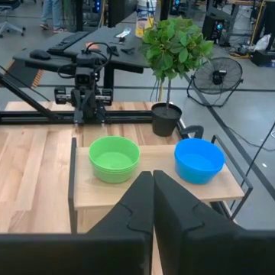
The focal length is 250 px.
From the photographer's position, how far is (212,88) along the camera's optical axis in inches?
115.01

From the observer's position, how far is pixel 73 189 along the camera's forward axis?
1.666 feet

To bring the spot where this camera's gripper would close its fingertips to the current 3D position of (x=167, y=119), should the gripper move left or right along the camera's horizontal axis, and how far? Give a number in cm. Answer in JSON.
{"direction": "right", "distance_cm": 10.4}

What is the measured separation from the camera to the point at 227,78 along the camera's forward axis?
2.85 meters

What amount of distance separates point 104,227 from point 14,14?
5.95m

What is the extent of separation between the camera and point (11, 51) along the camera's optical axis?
3590 mm

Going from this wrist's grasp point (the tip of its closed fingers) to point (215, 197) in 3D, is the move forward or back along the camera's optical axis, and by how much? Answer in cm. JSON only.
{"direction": "forward", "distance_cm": 46.1}

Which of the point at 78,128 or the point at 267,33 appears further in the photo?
the point at 267,33

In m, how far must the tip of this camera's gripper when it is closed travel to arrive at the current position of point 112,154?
0.52

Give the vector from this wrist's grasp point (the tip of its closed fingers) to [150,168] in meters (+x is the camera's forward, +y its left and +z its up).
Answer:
(0.519, -0.024, -0.059)

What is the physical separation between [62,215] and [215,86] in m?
2.65

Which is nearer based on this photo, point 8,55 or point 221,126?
point 221,126

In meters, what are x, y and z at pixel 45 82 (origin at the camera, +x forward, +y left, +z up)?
(2.990, 1.127, 0.668)

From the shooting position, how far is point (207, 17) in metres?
5.08

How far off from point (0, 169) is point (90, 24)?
14.422 ft

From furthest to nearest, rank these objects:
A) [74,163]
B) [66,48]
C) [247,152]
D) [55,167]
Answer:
[247,152], [66,48], [55,167], [74,163]

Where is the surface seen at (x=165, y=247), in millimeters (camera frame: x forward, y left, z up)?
(81, -9, -36)

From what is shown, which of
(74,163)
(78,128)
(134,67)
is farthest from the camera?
(134,67)

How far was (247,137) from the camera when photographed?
2.50 metres

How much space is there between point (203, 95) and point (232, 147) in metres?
1.01

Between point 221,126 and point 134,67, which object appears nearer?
point 134,67

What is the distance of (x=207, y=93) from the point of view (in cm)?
293.4

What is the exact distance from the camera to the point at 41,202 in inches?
26.61

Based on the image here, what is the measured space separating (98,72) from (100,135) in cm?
23.6

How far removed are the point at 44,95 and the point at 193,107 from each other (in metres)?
1.70

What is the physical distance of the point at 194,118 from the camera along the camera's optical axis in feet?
8.84

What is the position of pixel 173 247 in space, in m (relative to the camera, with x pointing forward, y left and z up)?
(0.072, -0.011, -0.032)
